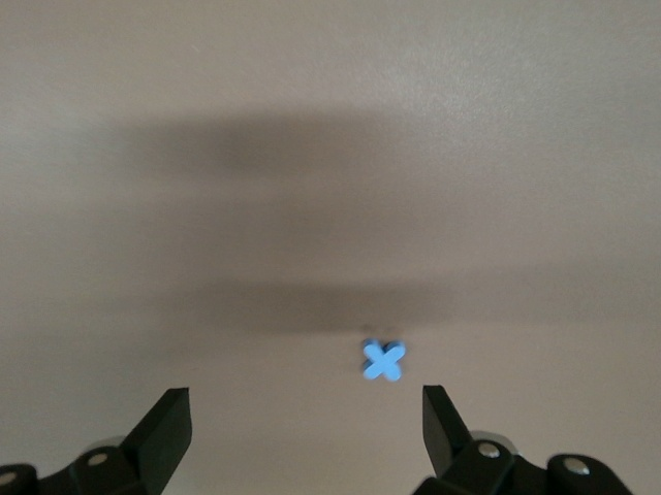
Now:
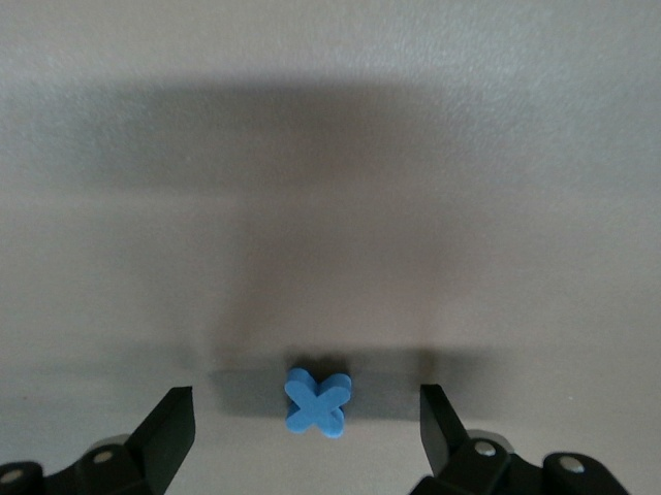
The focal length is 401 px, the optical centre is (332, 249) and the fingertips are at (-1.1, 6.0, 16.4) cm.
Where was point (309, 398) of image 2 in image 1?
[378, 356]
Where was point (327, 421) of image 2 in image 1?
[391, 369]
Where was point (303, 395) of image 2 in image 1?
[375, 354]
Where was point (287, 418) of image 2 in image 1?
[366, 369]
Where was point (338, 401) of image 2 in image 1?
[397, 356]
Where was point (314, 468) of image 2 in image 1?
[381, 402]
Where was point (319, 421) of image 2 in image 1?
[386, 369]
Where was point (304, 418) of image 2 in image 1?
[376, 368]
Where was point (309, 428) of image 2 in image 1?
[377, 376]
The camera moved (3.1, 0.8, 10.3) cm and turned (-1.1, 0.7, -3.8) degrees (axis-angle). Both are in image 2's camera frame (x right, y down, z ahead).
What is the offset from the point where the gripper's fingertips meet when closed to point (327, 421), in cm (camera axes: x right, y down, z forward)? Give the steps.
Match in image 1: (391, 369)
Lens distortion: small
Without the rotation = (391, 369) rotated by (1.1, -0.7, 3.8) degrees = (378, 364)
Parallax in y = 364 - 421 = -57 px
Pixels from centre = 364 - 249 = 115 px
Depth = (focal length * move down - pixels from centre * move ahead) / parallax = (401 * 0.8 - 115 * 10.3) / (-57) = (320.8 - 1184.5) / (-57) = -863.7 / (-57) = 15.2 cm
Right of the camera = (x - centre x) * depth / focal length = (327 - 332) * 15.2 / 401 = -0.2 cm
Down from the camera = (y - centre y) * depth / focal length = (421 - 249) * 15.2 / 401 = 6.5 cm
From the fingertips = (right, down, depth) - fingertips = (-0.2, 6.5, 15.2) - (-1.1, 6.0, 16.4) = (0.9, 0.5, -1.2) cm
If I closed now, would that point be between the fingertips? yes
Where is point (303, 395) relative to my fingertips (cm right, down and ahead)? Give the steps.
Match in image 1: (375, 354)
Lens distortion: small
Without the rotation = (375, 354) rotated by (1.1, -0.7, 3.8) degrees = (363, 348)
Parallax in x = 363 - 303 = 60 px
Pixels from centre = 363 - 332 = 31 px
Depth = (focal length * move right - pixels from centre * move ahead) / parallax = (401 * 3.1 - 31 * 10.3) / 60 = (1243.1 - 319.3) / 60 = 923.8 / 60 = 15.4 cm
Right of the camera = (x - centre x) * depth / focal length = (303 - 332) * 15.4 / 401 = -1.1 cm
Down from the camera = (y - centre y) * depth / focal length = (395 - 249) * 15.4 / 401 = 5.6 cm
From the fingertips = (right, down, depth) - fingertips = (-1.1, 5.6, 15.4) - (-1.1, 6.0, 16.4) = (0.0, -0.4, -1.0) cm
If I closed now, would that point be between the fingertips? yes
